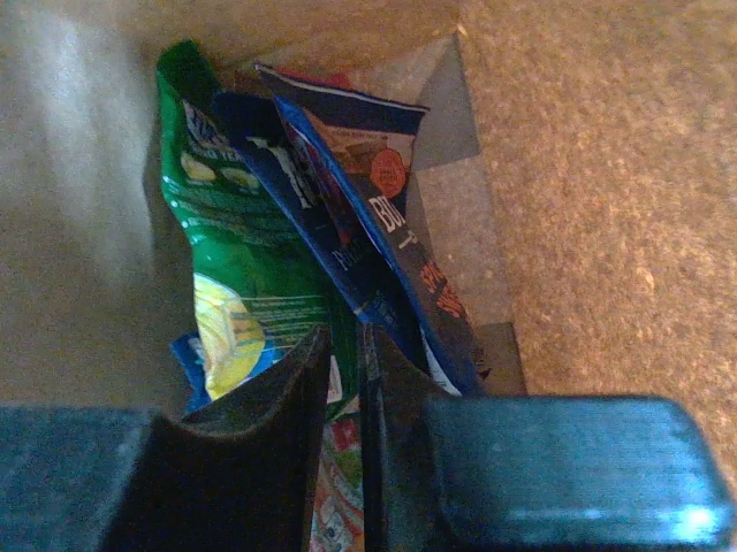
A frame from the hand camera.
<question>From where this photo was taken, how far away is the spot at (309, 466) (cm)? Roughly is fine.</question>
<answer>9 cm</answer>
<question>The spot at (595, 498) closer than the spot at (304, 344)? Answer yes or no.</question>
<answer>Yes</answer>
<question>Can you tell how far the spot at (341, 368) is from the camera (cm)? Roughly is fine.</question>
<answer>17 cm</answer>
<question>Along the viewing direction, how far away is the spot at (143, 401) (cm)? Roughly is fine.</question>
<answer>19 cm</answer>
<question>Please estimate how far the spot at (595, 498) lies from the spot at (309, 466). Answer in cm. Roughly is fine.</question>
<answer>7 cm</answer>
